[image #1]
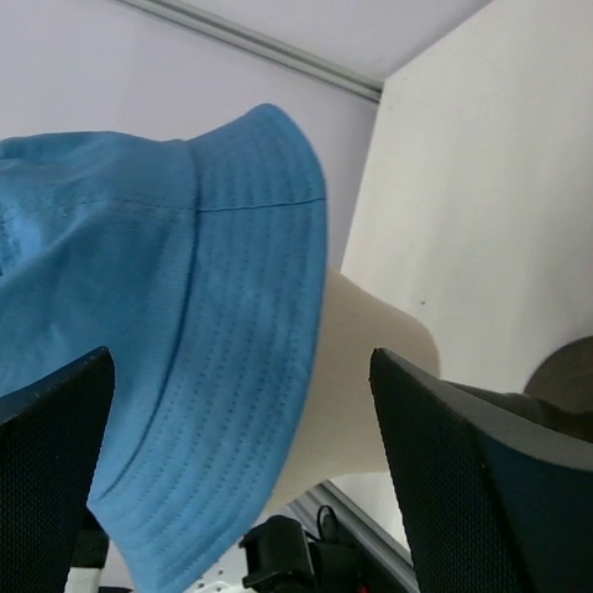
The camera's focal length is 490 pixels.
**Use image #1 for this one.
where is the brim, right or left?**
left

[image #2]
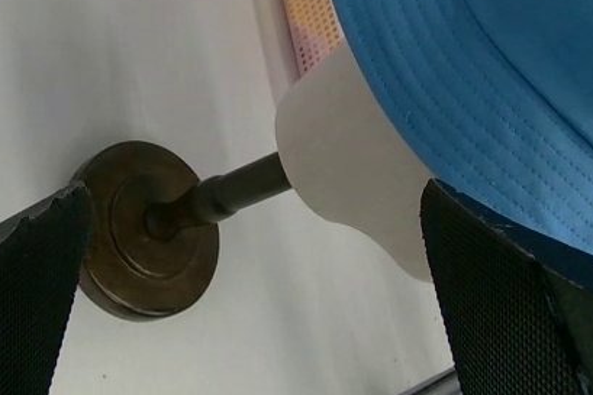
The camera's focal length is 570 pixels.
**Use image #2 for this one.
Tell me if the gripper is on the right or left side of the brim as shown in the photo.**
left

